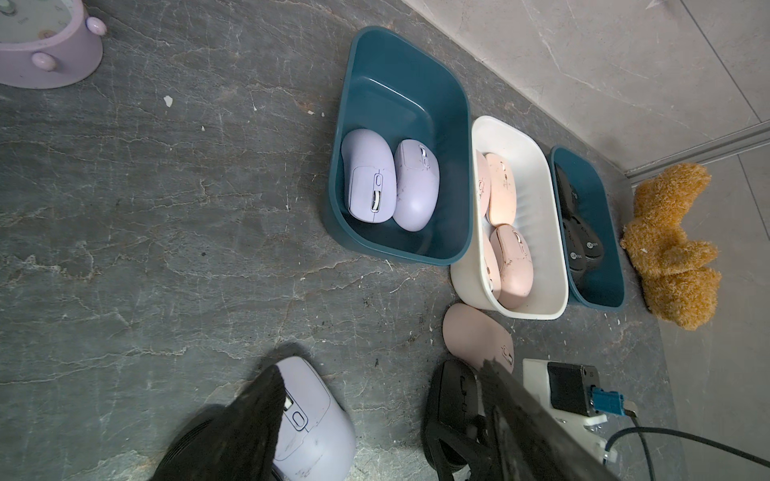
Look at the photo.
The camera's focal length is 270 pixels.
Operator: Is it the mouse at (x=367, y=156) or the teal plastic tub at (x=404, y=99) that's closer to the gripper fingers?
Robot: the mouse
